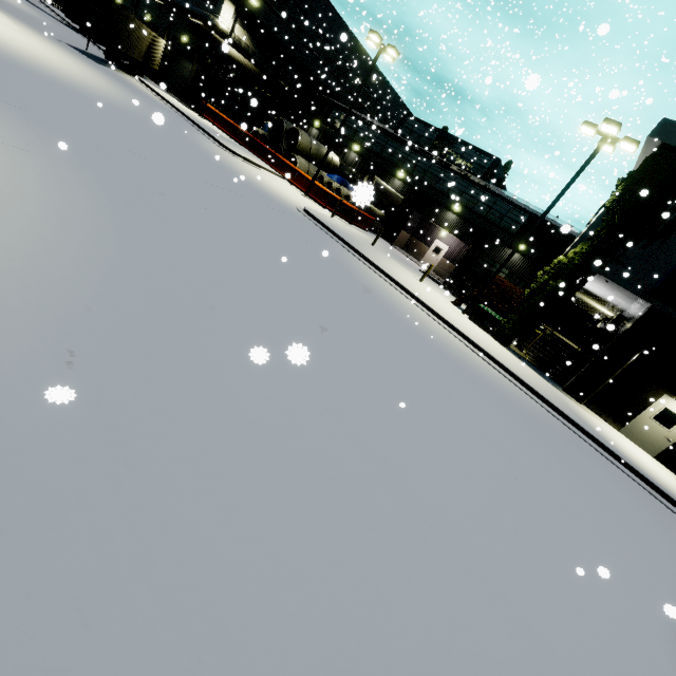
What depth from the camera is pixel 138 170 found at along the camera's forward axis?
910 centimetres

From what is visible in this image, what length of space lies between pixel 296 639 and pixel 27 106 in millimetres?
12519

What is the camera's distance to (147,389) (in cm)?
347

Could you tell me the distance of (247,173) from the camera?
1931 cm

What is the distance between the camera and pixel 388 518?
3.82 m

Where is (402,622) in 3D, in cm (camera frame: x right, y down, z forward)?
(56, 247, 294)

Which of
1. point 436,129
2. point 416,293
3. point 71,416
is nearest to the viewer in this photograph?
point 71,416

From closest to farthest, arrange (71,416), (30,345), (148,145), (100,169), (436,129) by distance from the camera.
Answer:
(71,416), (30,345), (100,169), (148,145), (436,129)

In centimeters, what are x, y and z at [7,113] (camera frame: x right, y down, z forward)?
(-723, -492, 740)

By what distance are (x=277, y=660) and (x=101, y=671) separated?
1.04 meters

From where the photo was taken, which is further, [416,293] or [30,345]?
[416,293]

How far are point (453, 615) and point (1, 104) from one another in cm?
1262

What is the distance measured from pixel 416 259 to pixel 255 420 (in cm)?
3002

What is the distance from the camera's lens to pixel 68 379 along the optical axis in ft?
10.1

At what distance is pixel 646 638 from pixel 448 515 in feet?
10.8

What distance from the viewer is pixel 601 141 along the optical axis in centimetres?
1538

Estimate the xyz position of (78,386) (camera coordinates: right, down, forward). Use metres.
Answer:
(-2.36, 0.44, 3.08)

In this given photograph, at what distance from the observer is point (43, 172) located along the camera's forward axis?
608 centimetres

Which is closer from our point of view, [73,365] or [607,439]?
[73,365]

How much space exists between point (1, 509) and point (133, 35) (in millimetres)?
36052

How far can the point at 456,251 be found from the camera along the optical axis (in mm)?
29500

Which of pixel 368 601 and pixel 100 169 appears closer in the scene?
pixel 368 601

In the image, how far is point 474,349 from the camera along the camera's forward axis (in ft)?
44.8
